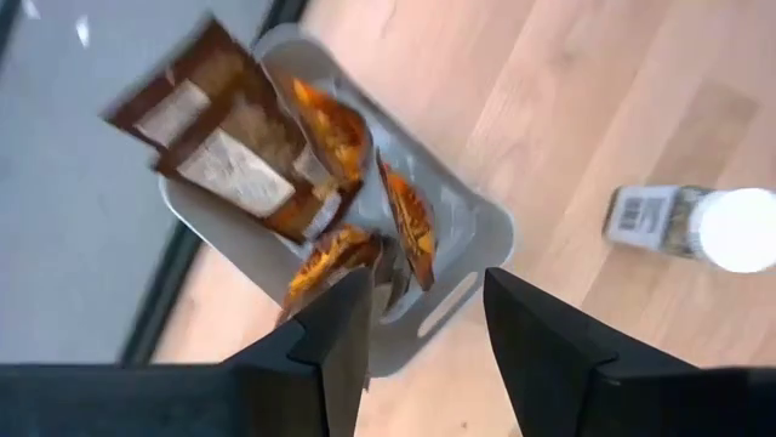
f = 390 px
Question: For a grab at the centre of this view, which way should the robot correct to get the white-capped spice jar at pixel <691, 222>, right or left?
Answer: Right

Question: If this photo were printed on thin paper, held up to a light and viewed from the back, on which side would the white cap at pixel <734, 214> be: right or left?
Answer: Left

Question: If the image's left-right axis were kept as is, which side of the white cap at pixel <734, 214> would the packet at pixel <410, 211> be on: left or right?
Answer: Left

Question: Which direction, right or left in the image, do you nudge the packet at pixel <410, 211> to move it nearer the white-capped spice jar at pixel <691, 222>?
Answer: Right

